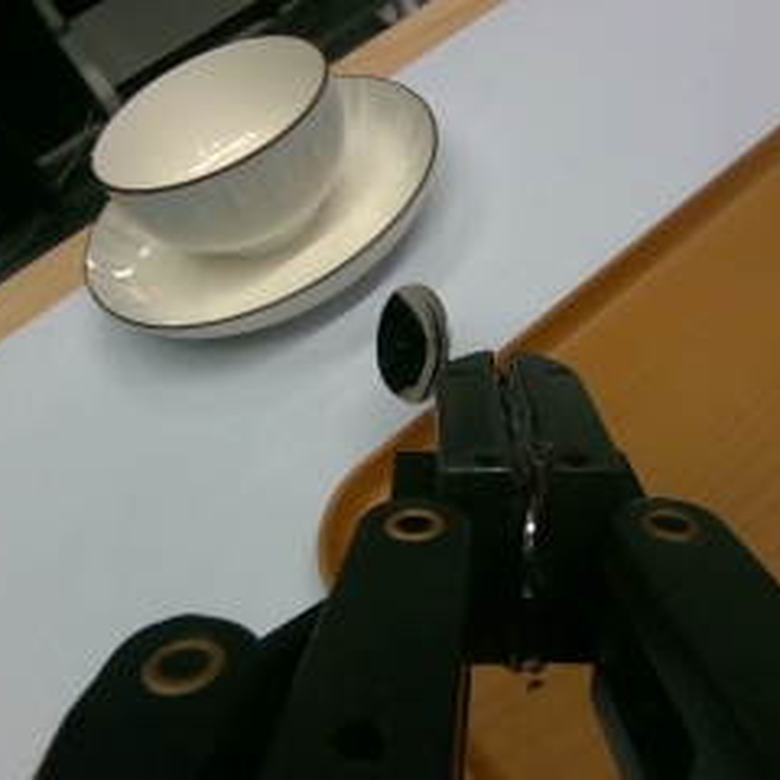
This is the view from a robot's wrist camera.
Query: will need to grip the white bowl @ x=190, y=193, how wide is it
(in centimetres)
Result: approximately 9.9 cm
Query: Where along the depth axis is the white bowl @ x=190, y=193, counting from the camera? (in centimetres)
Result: approximately 27.7 cm
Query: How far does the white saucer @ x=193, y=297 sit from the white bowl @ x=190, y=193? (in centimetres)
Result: approximately 6.7 cm
